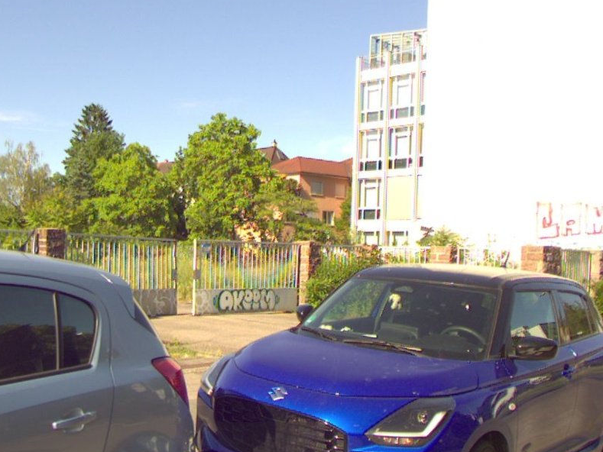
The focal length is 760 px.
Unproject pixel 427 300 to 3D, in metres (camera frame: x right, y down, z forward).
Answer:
(0.95, 0.57, 6.32)

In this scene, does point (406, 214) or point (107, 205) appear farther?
point (107, 205)

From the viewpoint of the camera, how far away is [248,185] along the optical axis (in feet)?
205

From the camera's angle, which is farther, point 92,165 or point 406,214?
point 92,165

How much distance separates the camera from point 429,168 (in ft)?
161

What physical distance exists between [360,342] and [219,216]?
57652 millimetres

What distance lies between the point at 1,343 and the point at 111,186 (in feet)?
234

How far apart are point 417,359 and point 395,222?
181ft

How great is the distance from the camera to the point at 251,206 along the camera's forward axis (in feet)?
226

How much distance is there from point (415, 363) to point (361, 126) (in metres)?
57.5

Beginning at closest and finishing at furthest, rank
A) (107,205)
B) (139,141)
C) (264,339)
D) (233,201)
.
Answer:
(264,339) < (233,201) < (107,205) < (139,141)

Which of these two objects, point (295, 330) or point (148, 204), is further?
point (148, 204)

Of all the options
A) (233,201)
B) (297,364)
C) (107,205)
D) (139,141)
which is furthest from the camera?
(139,141)

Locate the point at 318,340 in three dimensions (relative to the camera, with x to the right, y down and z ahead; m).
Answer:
(0.09, 0.69, 4.85)

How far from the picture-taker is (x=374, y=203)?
200ft

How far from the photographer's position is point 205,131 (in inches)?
2547

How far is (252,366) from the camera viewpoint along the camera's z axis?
452 centimetres

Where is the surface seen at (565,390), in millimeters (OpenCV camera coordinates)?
(1644, 1024, 5311)

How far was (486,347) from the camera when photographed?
489 centimetres

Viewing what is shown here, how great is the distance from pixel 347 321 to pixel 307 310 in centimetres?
38

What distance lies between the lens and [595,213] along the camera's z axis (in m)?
43.1

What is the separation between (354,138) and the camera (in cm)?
6124

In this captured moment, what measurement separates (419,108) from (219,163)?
16182mm
